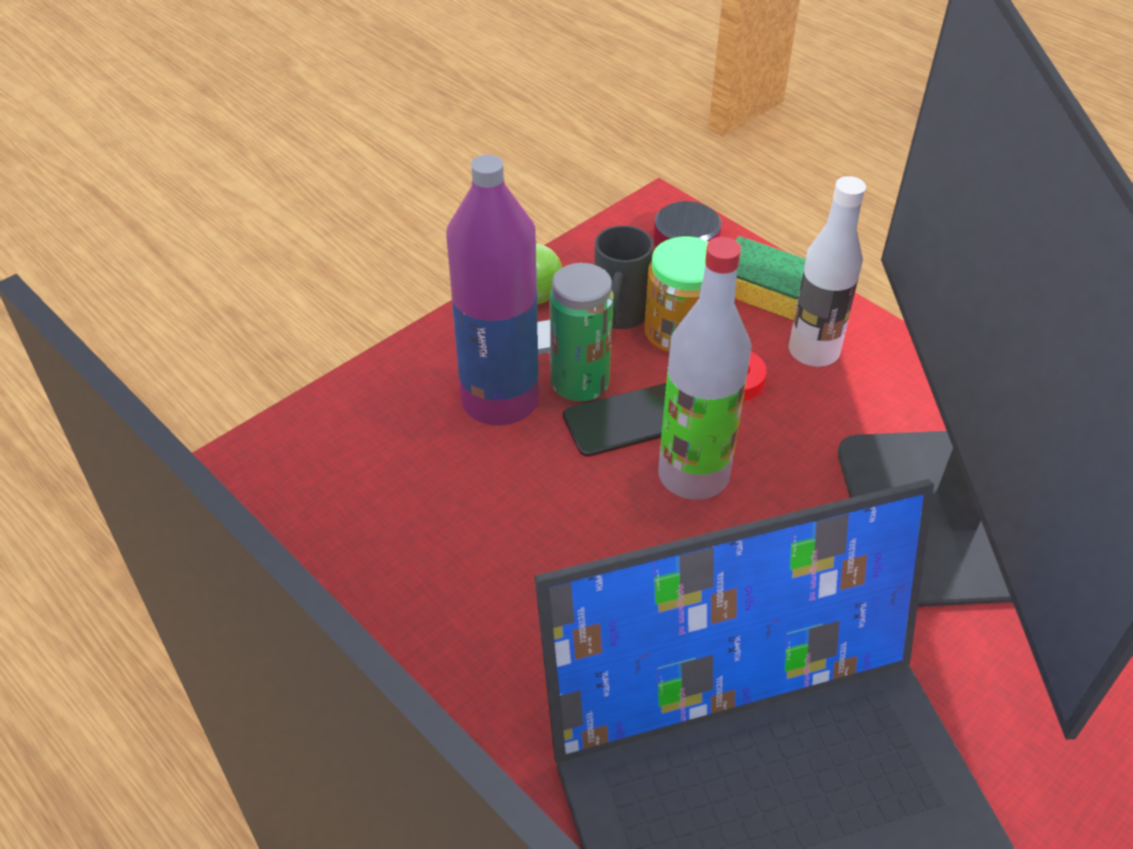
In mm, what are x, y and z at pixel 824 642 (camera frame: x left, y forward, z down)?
(-225, 1003, 190)

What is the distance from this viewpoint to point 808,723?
1011 mm

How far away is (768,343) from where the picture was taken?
4.462ft

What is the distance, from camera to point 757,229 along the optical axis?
2.95m

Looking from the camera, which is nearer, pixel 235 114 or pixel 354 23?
pixel 235 114

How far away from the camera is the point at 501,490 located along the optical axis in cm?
120.7

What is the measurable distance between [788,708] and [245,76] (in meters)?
2.97

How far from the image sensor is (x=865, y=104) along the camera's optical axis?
334.9 cm

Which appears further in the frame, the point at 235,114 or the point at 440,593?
the point at 235,114

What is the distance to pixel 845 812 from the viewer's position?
37.68 inches

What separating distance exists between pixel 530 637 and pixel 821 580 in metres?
0.28

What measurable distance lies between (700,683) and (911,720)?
19.6 centimetres

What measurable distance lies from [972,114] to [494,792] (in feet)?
2.43

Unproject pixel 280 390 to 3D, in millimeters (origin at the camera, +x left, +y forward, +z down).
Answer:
(631, 2549, -76)

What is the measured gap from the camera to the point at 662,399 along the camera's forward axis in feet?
4.22

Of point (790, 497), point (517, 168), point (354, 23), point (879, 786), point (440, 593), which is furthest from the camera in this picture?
point (354, 23)

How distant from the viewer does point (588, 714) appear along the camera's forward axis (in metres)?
0.96

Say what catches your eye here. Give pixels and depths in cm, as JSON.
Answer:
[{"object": "sponge", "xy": [769, 277], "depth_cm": 138.2}, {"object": "jar", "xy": [581, 331], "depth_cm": 120.9}]
